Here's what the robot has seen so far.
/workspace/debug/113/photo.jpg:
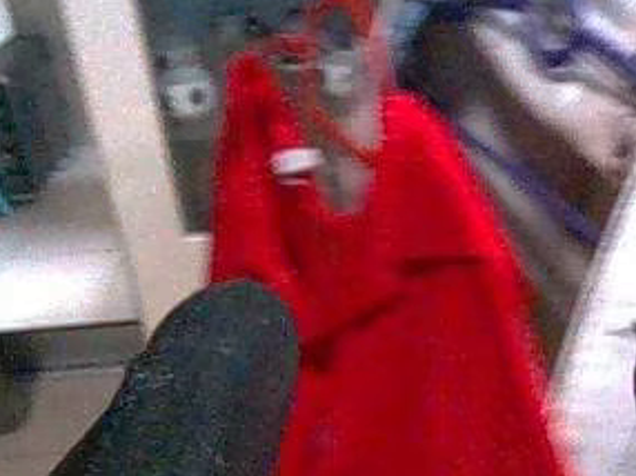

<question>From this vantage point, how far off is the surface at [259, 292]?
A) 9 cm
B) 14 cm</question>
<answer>A</answer>
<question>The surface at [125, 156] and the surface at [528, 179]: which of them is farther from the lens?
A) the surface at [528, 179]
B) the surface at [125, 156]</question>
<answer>B</answer>
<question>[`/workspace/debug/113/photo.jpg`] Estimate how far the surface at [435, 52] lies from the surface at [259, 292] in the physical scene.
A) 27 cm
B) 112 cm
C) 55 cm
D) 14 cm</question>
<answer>A</answer>
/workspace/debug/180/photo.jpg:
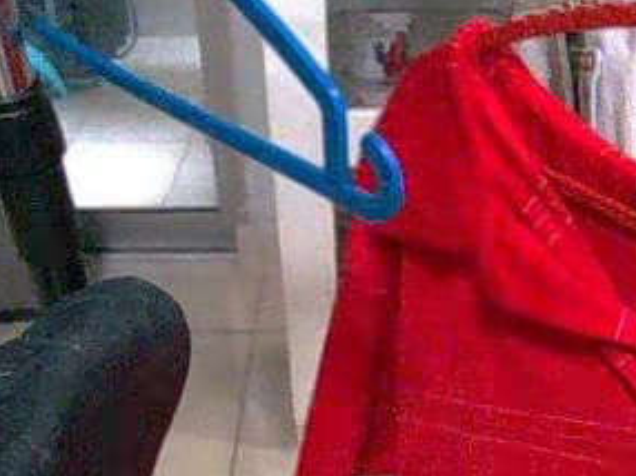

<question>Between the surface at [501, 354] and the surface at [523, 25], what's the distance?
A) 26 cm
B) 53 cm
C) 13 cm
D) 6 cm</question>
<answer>C</answer>
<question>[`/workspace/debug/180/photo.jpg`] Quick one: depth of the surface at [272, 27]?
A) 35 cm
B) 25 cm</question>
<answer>B</answer>
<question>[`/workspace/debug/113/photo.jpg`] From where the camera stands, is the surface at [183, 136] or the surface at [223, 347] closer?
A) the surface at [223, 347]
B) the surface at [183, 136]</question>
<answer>A</answer>
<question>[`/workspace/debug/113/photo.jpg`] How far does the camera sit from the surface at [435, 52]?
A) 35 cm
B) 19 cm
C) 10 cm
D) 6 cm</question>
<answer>A</answer>
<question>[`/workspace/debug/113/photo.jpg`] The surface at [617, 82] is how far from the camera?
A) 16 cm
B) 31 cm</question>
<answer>B</answer>
